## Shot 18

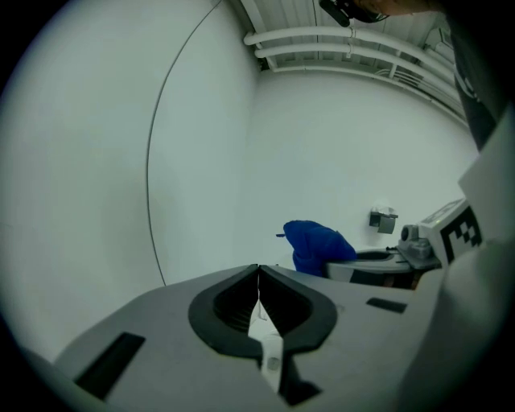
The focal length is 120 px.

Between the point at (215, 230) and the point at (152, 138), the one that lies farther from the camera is the point at (215, 230).
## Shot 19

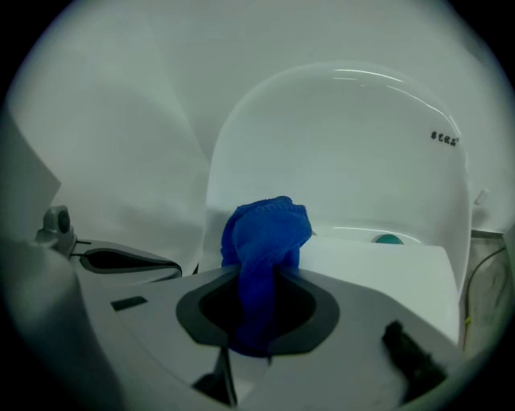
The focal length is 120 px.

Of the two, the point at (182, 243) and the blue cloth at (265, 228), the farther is the point at (182, 243).
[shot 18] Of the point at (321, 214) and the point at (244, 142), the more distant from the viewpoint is the point at (244, 142).
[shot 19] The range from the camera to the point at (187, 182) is 49.1 cm.
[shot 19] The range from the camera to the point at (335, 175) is 12.2 cm.
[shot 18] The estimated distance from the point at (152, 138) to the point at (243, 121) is 77.2 cm.
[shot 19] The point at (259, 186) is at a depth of 15.2 cm.
